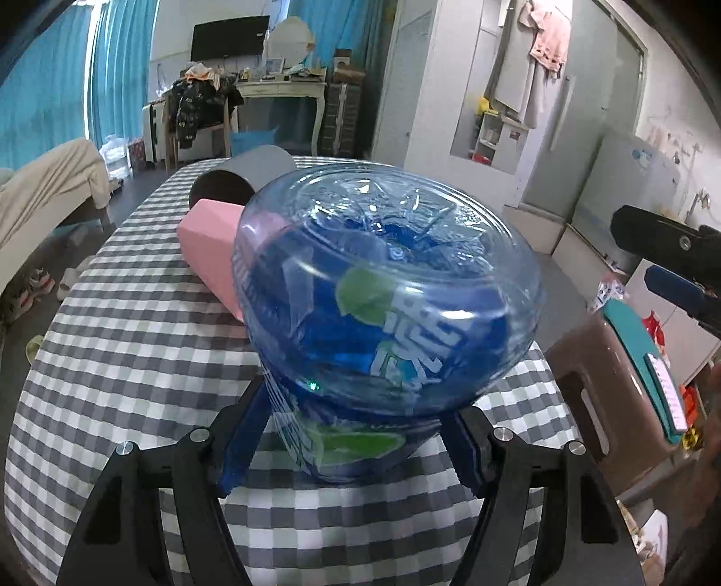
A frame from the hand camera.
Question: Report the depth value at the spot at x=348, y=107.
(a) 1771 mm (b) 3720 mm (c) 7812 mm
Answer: (a) 1771 mm

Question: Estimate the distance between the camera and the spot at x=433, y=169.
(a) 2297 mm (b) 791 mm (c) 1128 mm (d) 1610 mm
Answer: (c) 1128 mm

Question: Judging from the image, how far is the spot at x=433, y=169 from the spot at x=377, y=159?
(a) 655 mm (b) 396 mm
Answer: (a) 655 mm

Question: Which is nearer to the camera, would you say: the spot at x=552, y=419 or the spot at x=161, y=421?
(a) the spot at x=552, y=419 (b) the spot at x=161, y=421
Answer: (b) the spot at x=161, y=421

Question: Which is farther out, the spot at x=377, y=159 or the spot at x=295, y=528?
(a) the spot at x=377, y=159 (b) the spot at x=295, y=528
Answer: (a) the spot at x=377, y=159

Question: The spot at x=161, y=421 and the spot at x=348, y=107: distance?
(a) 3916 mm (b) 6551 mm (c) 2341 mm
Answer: (c) 2341 mm

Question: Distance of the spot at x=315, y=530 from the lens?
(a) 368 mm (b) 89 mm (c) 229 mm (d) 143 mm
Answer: (b) 89 mm

